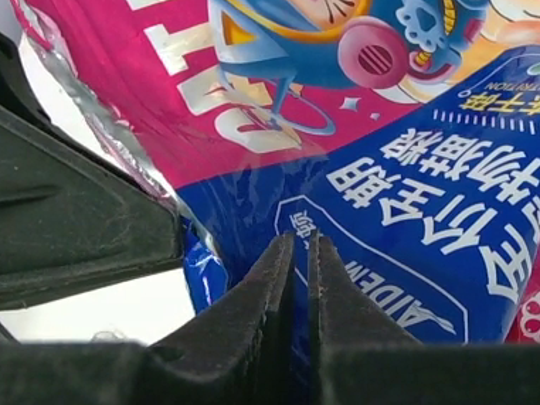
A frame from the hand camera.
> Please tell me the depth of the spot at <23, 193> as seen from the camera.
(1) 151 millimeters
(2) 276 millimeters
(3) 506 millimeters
1
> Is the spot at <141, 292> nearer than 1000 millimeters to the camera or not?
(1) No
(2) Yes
2
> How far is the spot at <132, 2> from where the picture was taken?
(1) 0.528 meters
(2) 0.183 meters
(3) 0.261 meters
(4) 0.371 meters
2
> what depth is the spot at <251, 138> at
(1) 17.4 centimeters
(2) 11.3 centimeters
1
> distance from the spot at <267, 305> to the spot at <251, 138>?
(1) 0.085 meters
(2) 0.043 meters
1
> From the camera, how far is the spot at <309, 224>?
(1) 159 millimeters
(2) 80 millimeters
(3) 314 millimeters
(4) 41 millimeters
1
